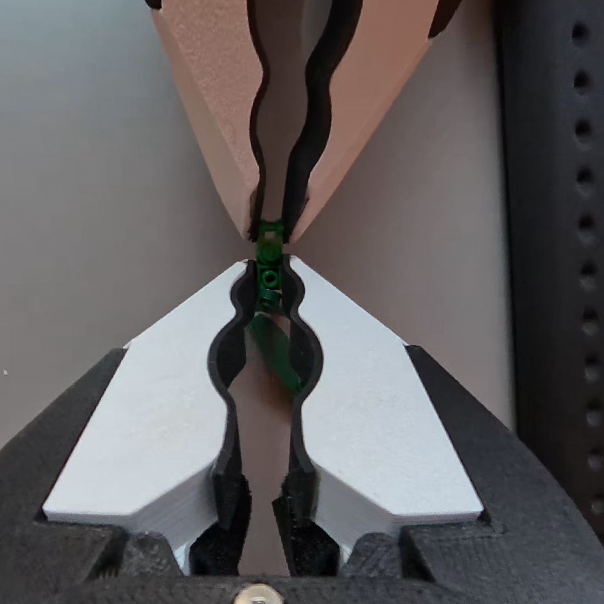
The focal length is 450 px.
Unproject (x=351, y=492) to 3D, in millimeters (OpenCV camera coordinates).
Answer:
(7, 28, 67)

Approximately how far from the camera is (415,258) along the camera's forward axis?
206 millimetres

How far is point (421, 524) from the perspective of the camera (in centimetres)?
6.4

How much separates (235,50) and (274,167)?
0.082 m

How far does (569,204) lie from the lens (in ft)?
0.694

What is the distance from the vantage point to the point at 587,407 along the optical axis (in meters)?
0.219

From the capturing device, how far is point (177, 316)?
10.3 centimetres

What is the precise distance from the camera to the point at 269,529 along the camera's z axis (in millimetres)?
182

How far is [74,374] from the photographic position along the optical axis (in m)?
0.153

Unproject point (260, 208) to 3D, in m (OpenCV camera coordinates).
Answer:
(-0.012, -0.027, 0.126)

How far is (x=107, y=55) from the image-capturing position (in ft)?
0.506

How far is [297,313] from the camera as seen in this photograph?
106 millimetres

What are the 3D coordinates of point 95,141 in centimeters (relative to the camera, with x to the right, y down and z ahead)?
(-7.4, -5.7, 15.3)
